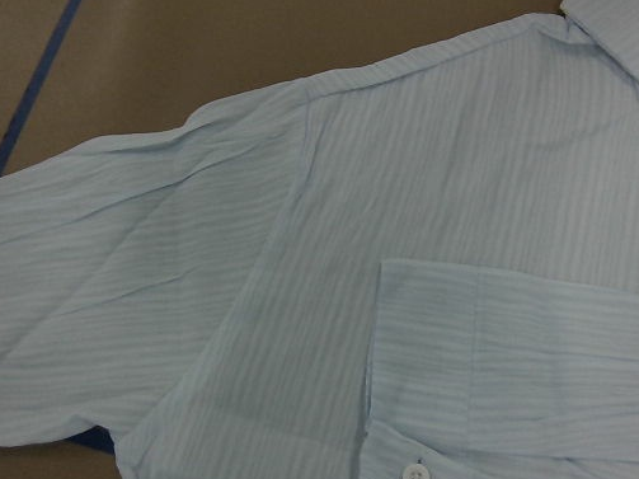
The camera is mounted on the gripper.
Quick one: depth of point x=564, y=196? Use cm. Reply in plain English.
Point x=564, y=196 lies at roughly 30.4 cm from the camera.
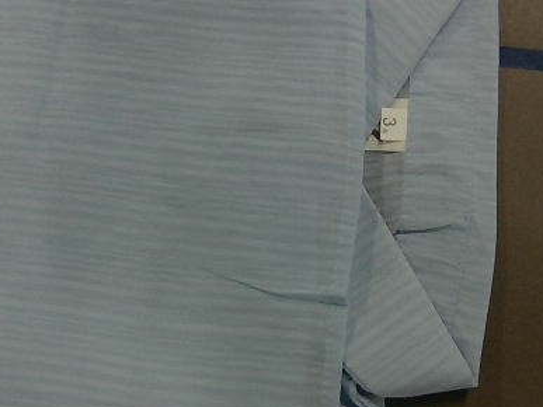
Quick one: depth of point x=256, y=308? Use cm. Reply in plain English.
Point x=256, y=308 lies at roughly 28.4 cm from the camera.
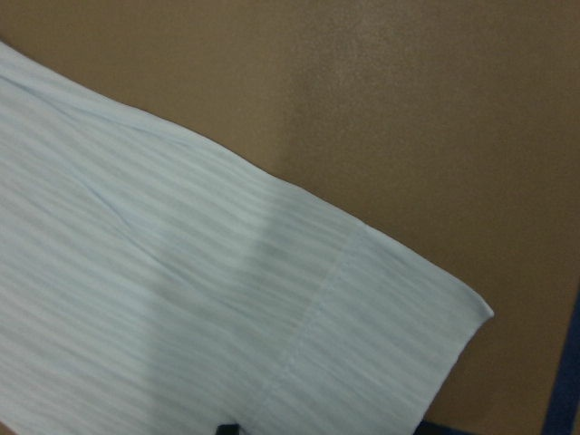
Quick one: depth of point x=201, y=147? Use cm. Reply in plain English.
Point x=201, y=147 lies at roughly 15.0 cm from the camera.
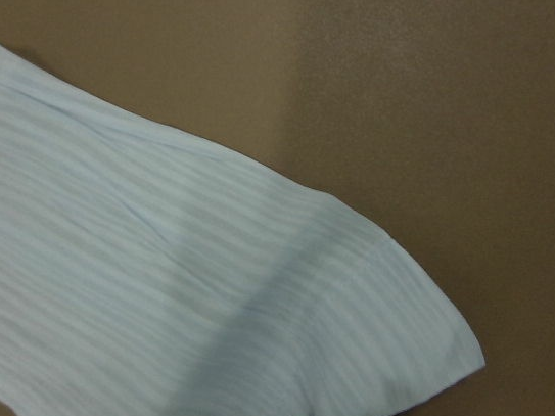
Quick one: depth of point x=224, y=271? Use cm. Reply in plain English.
Point x=224, y=271 lies at roughly 17.1 cm from the camera.
